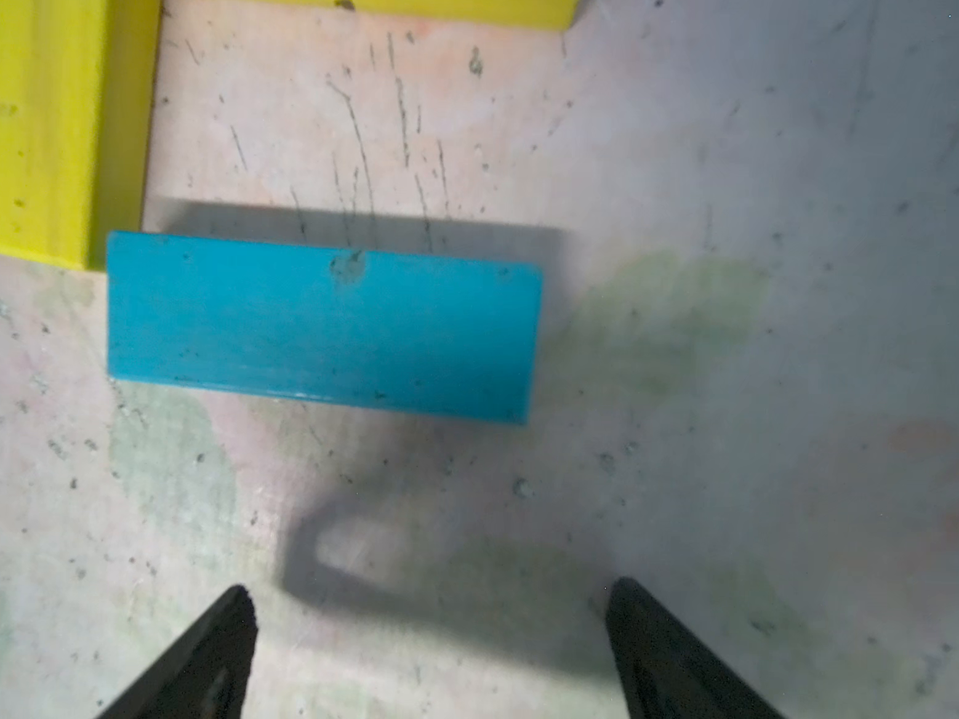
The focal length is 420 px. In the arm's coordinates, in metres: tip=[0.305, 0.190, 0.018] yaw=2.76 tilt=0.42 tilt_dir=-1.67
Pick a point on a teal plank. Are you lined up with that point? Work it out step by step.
Teal plank: pixel (404, 332)
Where the gripper would land: (425, 581)
Offset right in the picture ≈ -0.002 m
Offset up in the picture ≈ 0.057 m
Picture right, in the arm's axes = (cos(yaw), sin(yaw)) = (cos(2.76), sin(2.76)) = (-0.928, 0.372)
Picture up, in the arm's axes = (-sin(yaw), cos(yaw)) = (-0.372, -0.928)
Move = offset right × picture right + offset up × picture up = -0.002 × (-0.928, 0.372) + 0.057 × (-0.372, -0.928) = (-0.019, -0.054) m
Target = tip + move = (0.305, 0.190) + (-0.019, -0.054) = (0.286, 0.136) m
Length of the move = √((-0.019)² + (-0.054)²) = 0.057 m
Lined up (within 0.02 m)? 0.057 ≥ 0.02, so no
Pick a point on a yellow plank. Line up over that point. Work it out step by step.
Yellow plank: pixel (67, 40)
Where the gripper would land: (425, 581)
Offset right in the picture ≈ -0.071 m
Offset up in the picture ≈ 0.113 m
Picture right, in the arm's axes = (cos(yaw), sin(yaw)) = (cos(2.76), sin(2.76)) = (-0.928, 0.372)
Picture up, in the arm's axes = (-sin(yaw), cos(yaw)) = (-0.372, -0.928)
Move = offset right × picture right + offset up × picture up = -0.071 × (-0.928, 0.372) + 0.113 × (-0.372, -0.928) = (0.024, -0.131) m
Target = tip + move = (0.305, 0.190) + (0.024, -0.131) = (0.329, 0.059) m
Length of the move = √(0.024² + (-0.131)²) = 0.133 m
Already lined up (within 0.02 m)? 0.133 ≥ 0.02, so no
